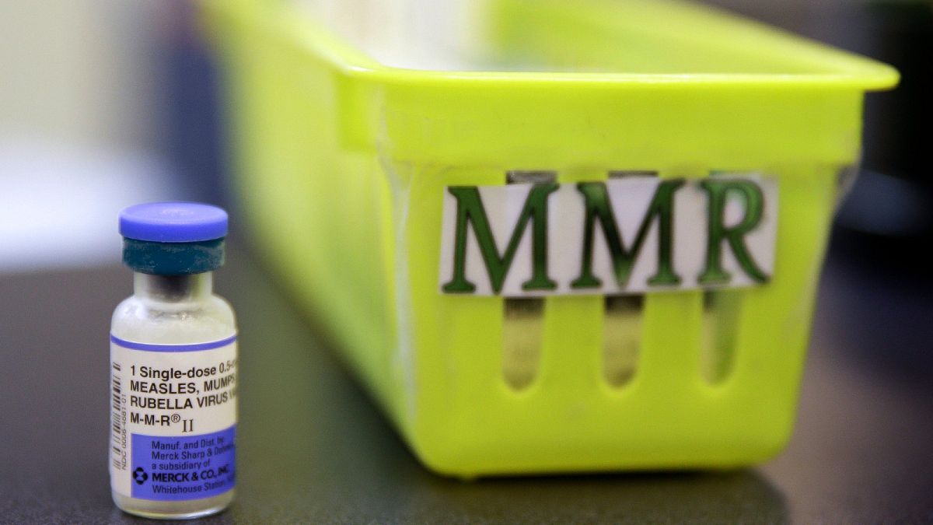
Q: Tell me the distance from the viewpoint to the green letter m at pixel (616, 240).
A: About 25.2 centimeters.
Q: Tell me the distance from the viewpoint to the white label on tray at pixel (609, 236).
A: About 25.1 centimeters.
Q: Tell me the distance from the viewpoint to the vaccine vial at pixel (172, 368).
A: About 23.8 centimeters.
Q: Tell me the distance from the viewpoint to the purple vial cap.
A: About 23.7 centimeters.
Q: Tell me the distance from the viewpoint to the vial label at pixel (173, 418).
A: About 23.9 centimeters.
